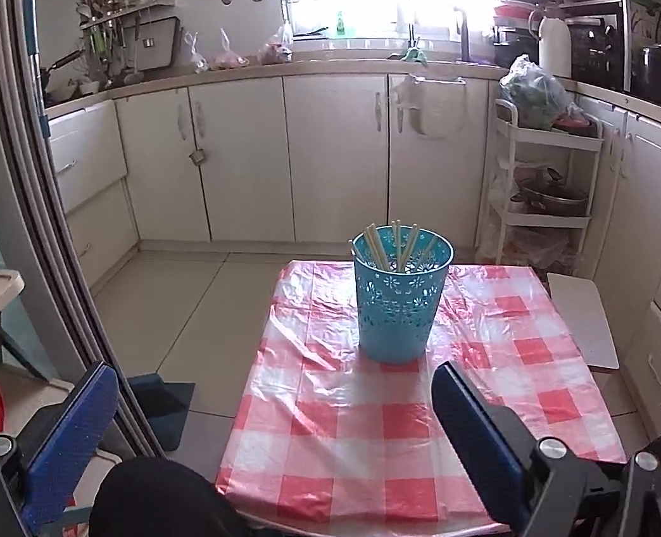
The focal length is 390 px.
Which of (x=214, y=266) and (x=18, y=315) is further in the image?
(x=214, y=266)

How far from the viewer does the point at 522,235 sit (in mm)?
1299

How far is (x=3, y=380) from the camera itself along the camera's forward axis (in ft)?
1.19

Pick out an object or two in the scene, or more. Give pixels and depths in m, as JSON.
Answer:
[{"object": "white wheeled rack", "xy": [544, 220], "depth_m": 1.158}, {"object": "small table", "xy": [376, 444], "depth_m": 0.419}, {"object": "white board", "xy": [582, 319], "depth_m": 0.832}, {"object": "teal perforated basket", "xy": [402, 297], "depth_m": 0.464}]

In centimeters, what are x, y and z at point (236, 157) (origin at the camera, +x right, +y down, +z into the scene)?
(-35.2, -42.5, 141.5)

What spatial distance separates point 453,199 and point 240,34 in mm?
1247

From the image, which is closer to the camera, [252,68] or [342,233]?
[252,68]

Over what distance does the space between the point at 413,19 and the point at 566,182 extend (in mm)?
1019

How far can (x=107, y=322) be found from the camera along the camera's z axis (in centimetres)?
124.3

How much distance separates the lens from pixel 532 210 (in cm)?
117.2

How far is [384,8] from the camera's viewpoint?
5.132ft

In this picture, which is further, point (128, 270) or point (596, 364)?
point (128, 270)

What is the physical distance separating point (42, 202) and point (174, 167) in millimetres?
1168

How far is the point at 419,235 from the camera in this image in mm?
544

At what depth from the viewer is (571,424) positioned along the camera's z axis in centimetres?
40.9

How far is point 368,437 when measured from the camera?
0.43 meters

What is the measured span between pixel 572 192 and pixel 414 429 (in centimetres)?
114.0

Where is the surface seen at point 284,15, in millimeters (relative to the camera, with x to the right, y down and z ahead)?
(-177, -1190, 1553)
